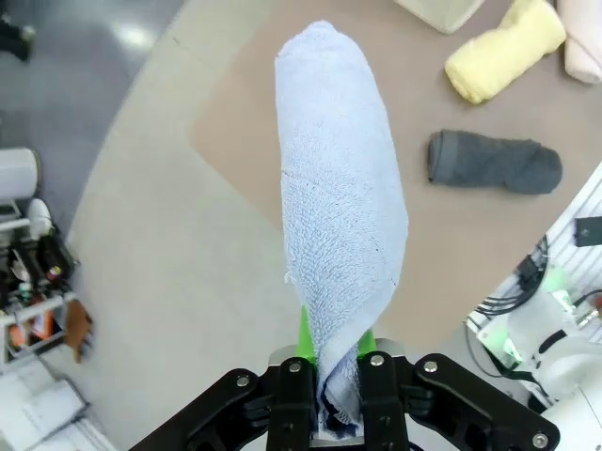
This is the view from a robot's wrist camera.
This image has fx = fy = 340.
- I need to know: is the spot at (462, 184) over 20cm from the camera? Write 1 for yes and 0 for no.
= 1
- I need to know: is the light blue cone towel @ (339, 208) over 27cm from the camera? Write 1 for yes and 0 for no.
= 0
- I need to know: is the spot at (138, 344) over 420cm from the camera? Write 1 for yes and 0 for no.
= 0
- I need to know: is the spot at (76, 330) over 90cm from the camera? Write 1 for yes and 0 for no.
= 1
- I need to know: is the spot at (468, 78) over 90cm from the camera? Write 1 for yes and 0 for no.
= 0
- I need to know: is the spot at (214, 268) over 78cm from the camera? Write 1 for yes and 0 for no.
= 1
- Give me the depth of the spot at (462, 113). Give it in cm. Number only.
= 46
